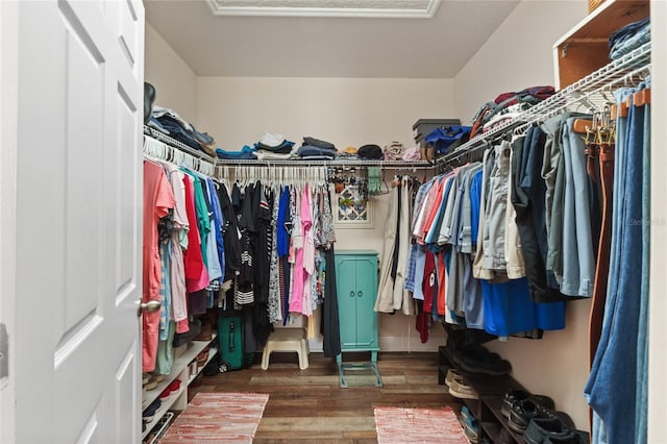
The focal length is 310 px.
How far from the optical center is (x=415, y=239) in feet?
7.20

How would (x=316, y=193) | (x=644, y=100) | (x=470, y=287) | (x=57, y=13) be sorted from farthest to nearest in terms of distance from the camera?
(x=316, y=193), (x=470, y=287), (x=644, y=100), (x=57, y=13)

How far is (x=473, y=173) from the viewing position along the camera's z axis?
1.57 metres

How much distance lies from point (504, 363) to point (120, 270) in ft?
7.34

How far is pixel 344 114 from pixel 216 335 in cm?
234

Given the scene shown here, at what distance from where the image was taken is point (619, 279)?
0.64 metres

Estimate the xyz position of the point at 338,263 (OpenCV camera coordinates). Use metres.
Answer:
(0.04, 0.36, 2.70)

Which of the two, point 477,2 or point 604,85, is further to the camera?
point 477,2

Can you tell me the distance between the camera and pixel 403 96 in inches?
118

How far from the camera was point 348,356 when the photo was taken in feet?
9.43

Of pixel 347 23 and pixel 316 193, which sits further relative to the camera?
pixel 316 193

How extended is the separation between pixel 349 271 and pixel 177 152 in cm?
162

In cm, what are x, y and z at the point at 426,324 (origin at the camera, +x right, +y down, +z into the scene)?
(77, 85, 252)

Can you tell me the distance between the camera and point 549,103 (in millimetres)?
1166

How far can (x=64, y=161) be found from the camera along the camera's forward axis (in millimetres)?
518

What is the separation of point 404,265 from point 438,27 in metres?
1.79

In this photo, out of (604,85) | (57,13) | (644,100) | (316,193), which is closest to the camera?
(57,13)

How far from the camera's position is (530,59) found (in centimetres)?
184

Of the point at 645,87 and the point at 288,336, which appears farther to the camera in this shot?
the point at 288,336

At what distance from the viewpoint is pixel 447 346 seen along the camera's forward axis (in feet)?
7.97

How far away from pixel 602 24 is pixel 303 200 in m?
1.92

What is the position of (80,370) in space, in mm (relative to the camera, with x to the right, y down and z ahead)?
(-482, 283, 584)

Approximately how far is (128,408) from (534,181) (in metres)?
1.47
